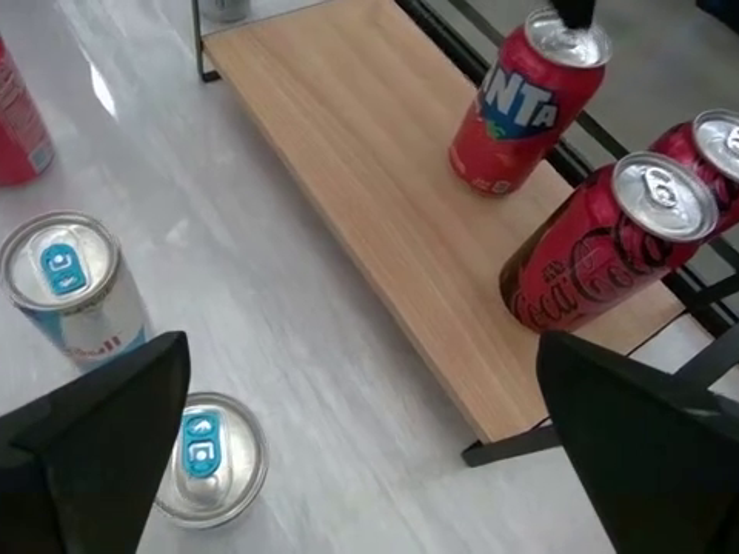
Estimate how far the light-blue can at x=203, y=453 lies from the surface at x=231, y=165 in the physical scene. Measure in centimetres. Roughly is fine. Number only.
29
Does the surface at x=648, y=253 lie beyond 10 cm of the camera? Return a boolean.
True
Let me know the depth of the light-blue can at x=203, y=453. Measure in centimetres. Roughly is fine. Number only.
20
